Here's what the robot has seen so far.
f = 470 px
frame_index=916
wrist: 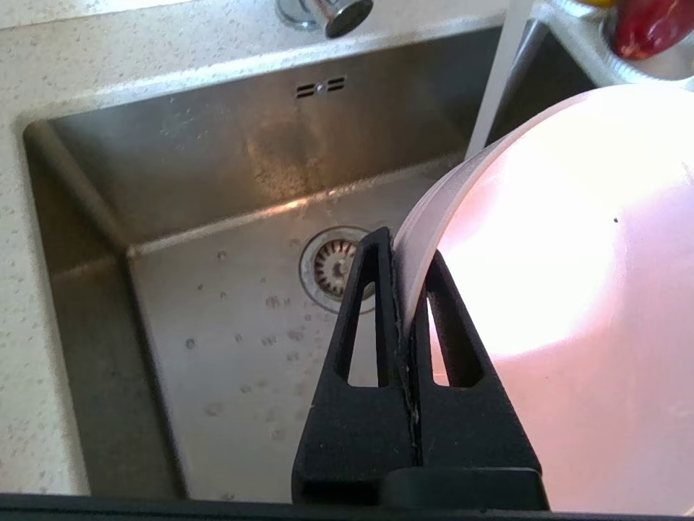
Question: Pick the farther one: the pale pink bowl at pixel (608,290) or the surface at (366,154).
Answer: The surface at (366,154)

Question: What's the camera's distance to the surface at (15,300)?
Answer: Approximately 292 mm

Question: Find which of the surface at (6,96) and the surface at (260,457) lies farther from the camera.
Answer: The surface at (260,457)

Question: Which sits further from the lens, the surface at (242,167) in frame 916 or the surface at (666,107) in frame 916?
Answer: The surface at (242,167) in frame 916

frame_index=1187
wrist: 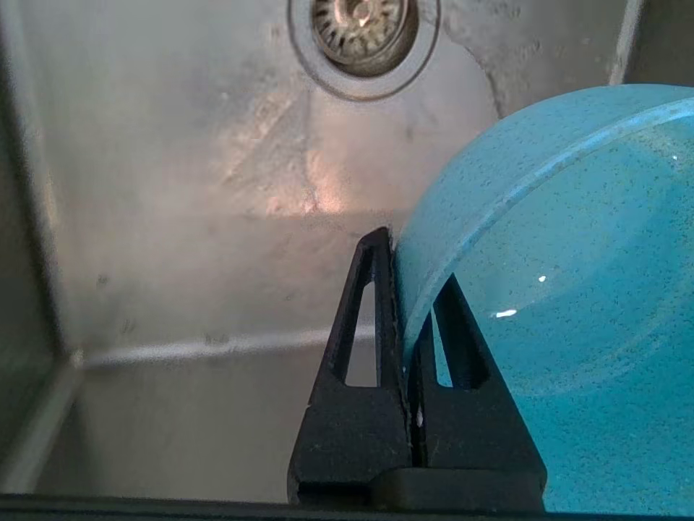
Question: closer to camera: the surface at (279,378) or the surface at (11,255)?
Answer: The surface at (11,255)

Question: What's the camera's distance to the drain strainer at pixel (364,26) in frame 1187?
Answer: Approximately 354 mm

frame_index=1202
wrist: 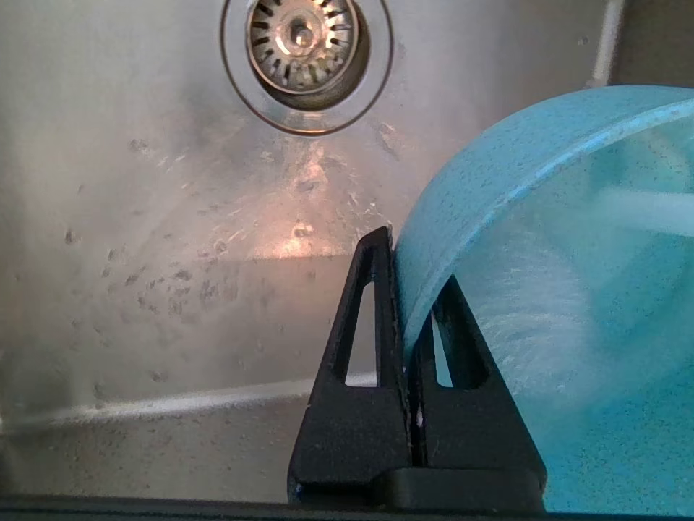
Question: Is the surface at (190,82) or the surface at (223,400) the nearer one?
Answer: The surface at (190,82)

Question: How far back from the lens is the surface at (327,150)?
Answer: Approximately 346 mm

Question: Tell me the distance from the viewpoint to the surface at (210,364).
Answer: Approximately 365 mm

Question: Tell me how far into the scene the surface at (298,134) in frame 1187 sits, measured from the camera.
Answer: Approximately 371 mm

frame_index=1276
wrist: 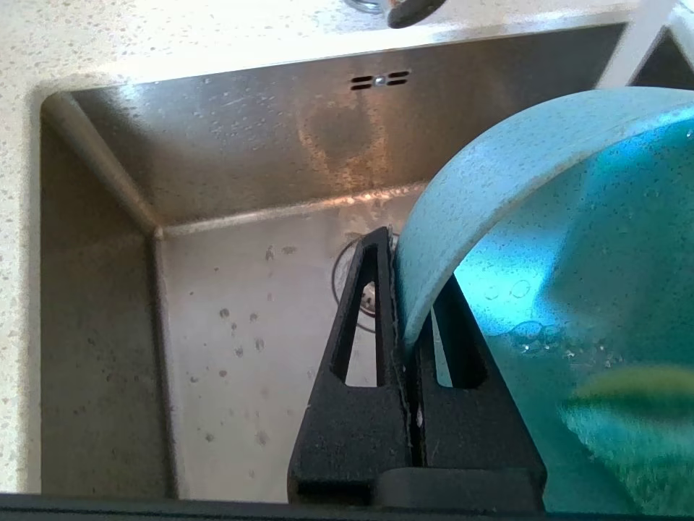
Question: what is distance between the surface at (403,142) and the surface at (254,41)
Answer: Approximately 178 mm

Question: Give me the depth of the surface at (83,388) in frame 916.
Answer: Approximately 301 mm

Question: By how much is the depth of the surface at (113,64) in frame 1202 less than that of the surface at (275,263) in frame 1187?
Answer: 109 mm

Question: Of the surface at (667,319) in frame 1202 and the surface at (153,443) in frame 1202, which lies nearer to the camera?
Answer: The surface at (667,319) in frame 1202

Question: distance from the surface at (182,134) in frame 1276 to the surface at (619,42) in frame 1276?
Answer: Approximately 385 mm

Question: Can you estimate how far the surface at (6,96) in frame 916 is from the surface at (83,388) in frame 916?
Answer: Approximately 240 mm

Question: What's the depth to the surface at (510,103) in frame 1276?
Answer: Approximately 453 mm

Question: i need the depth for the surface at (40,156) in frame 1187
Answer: Approximately 326 mm

